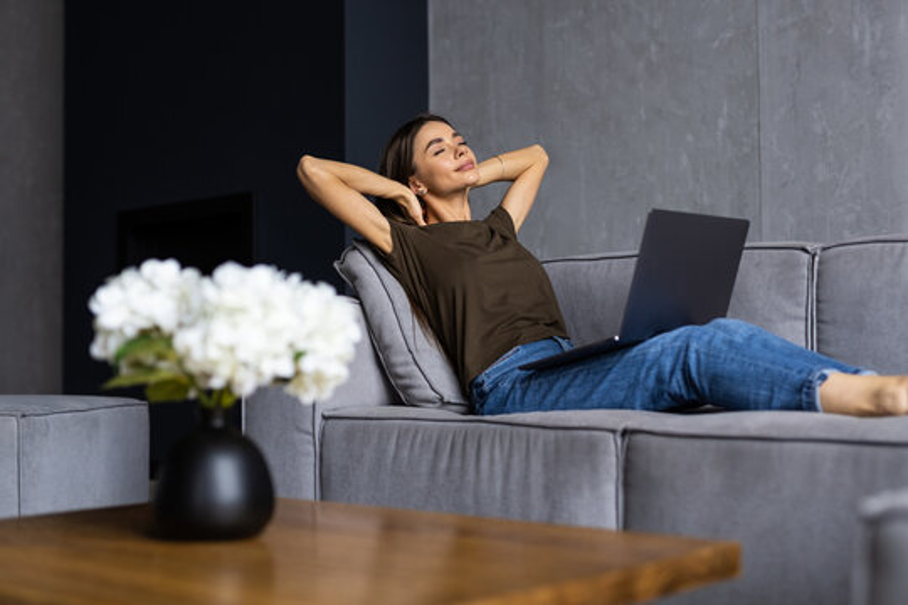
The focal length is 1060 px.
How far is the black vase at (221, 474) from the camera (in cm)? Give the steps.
Edge pixels: (216, 409), (215, 540)
True span ≈ 14.3 cm
Span in the image = √((216 − 215)² + (540 − 409)²) = 131 px
Distance = focal length × true span ÷ span in the image = 1060 × 14.3 ÷ 131 = 115.7 cm
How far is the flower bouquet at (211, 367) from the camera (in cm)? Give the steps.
Edge pixels: (229, 261), (227, 540)
True span ≈ 29.8 cm
Span in the image = √((229 − 227)² + (540 − 261)²) = 279 px
Distance = focal length × true span ÷ span in the image = 1060 × 29.8 ÷ 279 = 113.2 cm
